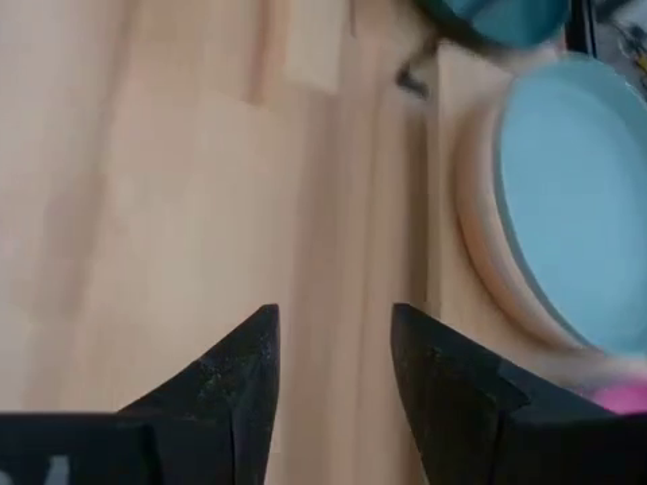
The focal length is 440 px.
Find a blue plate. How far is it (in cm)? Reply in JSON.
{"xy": [593, 190], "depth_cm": 29.1}
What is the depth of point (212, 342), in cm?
22.9
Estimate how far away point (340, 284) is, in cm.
26.8
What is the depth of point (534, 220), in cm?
26.2
